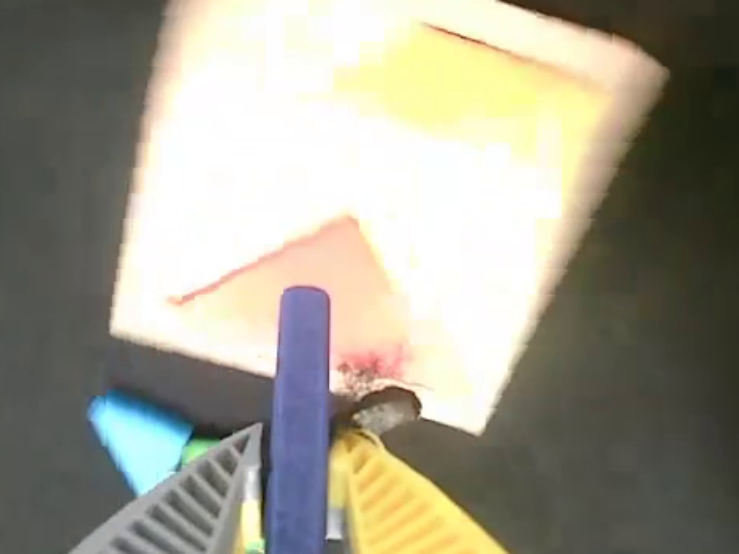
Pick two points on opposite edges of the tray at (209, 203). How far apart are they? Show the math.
Physical size ~ 13.0 cm
Edges: (143, 121), (578, 239)
Size in the image = sqrt((578 - 143)**2 + (239 - 121)**2) = 451 px
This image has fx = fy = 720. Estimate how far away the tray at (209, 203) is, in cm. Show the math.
Depth = focal length * physical size / size in the image = 720 * 13.0 / 451 = 20.8 cm
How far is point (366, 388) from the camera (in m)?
0.23
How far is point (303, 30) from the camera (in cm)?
19.3
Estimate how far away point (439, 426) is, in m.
0.23
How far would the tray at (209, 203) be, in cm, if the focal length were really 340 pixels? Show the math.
Depth = focal length * physical size / size in the image = 340 * 13.0 / 451 = 9.8 cm
